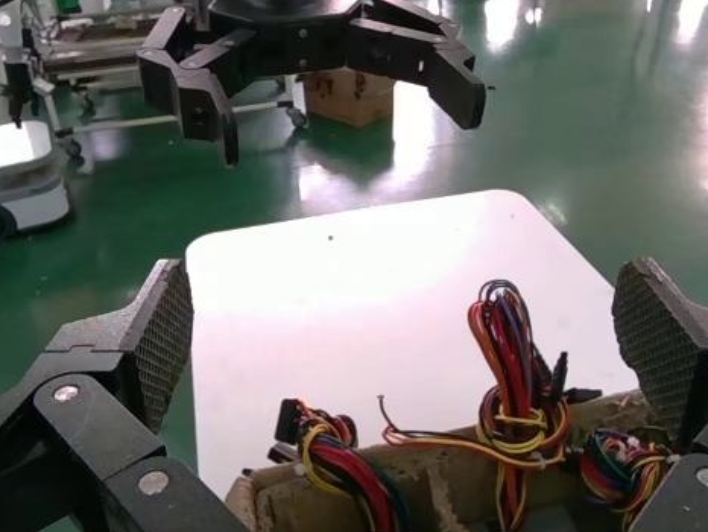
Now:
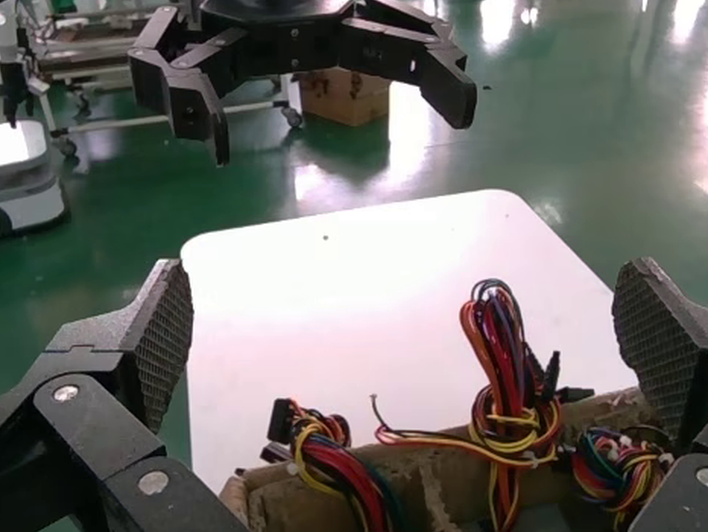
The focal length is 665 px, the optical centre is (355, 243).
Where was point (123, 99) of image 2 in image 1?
[128, 99]
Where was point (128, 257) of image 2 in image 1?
[132, 257]
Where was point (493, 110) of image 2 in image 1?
[496, 110]
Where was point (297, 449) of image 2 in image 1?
[304, 449]
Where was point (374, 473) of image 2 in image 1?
[381, 474]
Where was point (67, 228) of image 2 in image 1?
[72, 228]
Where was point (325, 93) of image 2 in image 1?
[330, 93]
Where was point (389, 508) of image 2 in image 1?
[396, 508]
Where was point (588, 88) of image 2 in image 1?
[593, 88]
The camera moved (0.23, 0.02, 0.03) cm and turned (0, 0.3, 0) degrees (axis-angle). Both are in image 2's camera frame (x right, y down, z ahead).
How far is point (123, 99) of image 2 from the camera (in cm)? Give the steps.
In image 1: (128, 99)
Lens distortion: small
With the camera's turn undone = (128, 99) rotated by (0, -0.3, 0) degrees = (124, 99)
Shift in x = 124 - 123 = 1 px, too small to triangulate
Depth by eye ≈ 315.1 cm
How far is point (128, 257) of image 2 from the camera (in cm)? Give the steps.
In image 1: (132, 257)
Lens distortion: small
With the camera's turn undone = (132, 257) rotated by (0, -0.3, 0) degrees = (128, 257)
Shift in x = 128 - 128 = 0 px, too small to triangulate
Depth by eye ≈ 205.4 cm
